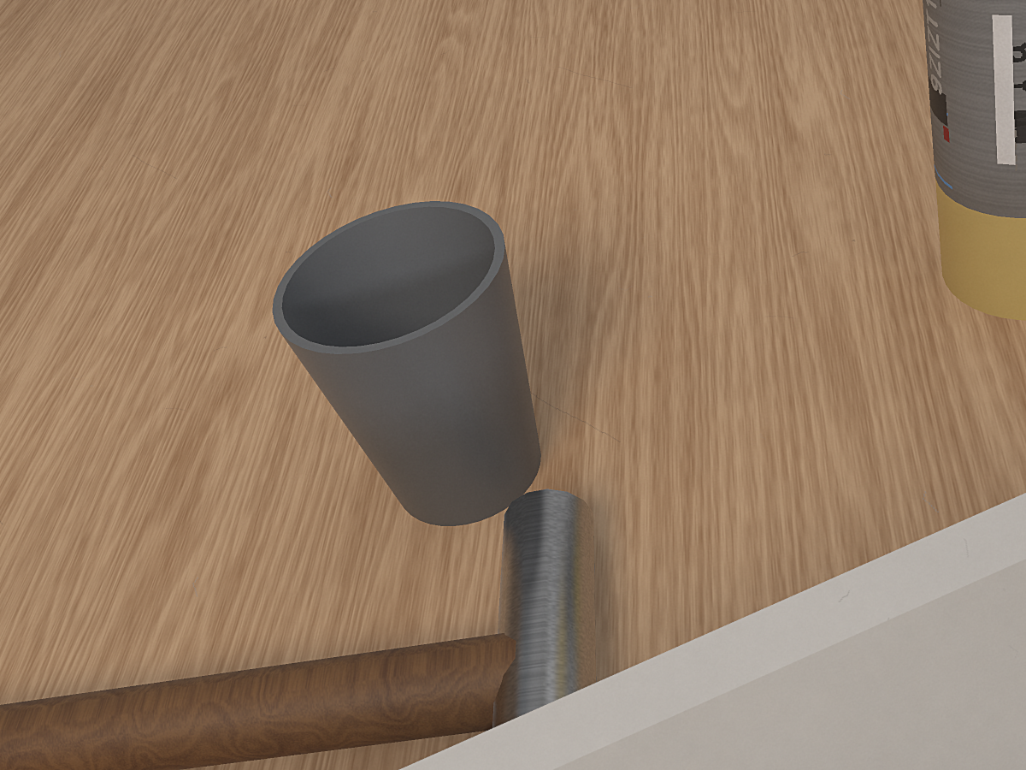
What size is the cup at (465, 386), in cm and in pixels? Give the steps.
Actual size ≈ 10.0 cm
Opposite edges: (350, 223), (532, 481)
Apparent size = √((532 - 350)² + (481 - 223)²) = 316 px
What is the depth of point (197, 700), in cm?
35.2
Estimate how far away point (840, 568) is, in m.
0.359
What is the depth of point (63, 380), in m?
0.536
